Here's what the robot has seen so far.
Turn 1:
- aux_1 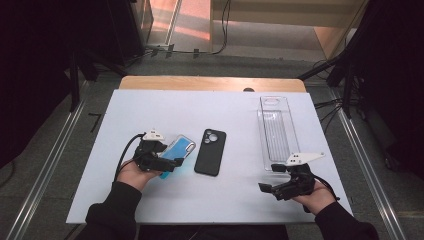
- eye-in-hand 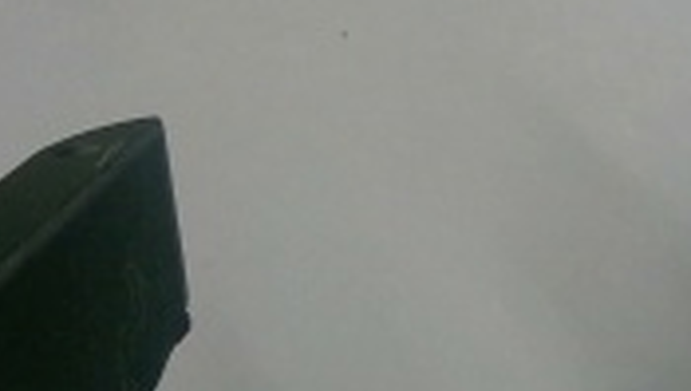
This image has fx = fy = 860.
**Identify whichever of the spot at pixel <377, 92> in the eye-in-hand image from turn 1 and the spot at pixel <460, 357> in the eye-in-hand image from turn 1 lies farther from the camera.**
the spot at pixel <377, 92> in the eye-in-hand image from turn 1

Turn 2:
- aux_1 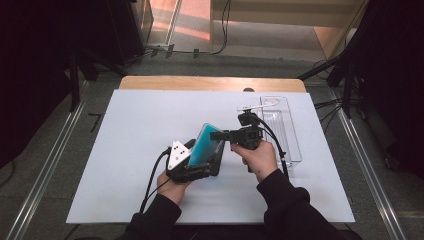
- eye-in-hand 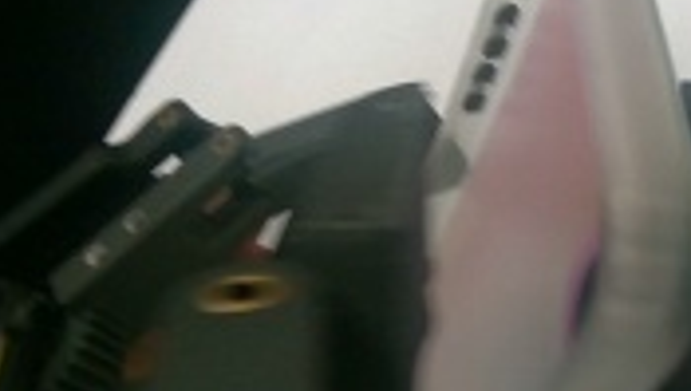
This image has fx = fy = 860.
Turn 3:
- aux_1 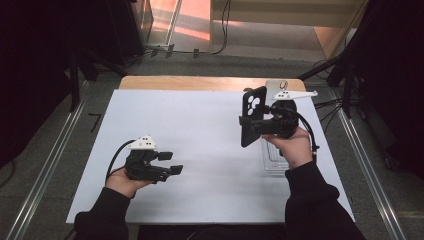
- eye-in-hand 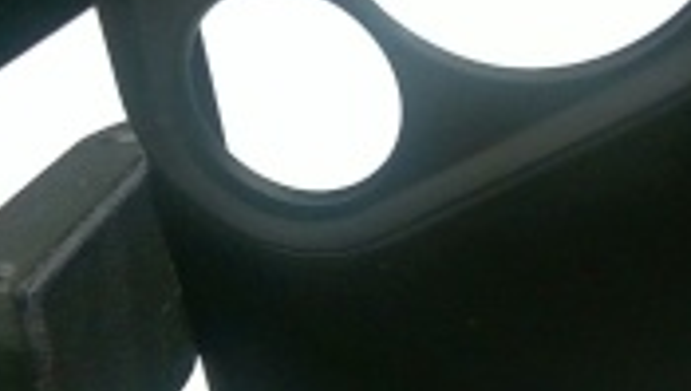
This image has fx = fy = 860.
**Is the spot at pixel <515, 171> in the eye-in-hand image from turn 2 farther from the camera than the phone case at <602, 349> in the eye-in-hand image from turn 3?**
yes

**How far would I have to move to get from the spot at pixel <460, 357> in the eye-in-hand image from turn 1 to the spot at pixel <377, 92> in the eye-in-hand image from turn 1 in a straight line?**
about 6.5 cm

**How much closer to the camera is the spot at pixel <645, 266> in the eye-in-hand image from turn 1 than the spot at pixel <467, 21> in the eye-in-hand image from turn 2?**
17.7 cm

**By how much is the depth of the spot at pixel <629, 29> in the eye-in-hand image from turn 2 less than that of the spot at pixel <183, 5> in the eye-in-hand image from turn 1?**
14.0 cm

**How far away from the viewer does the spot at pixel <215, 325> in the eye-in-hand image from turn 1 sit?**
about 18.3 cm

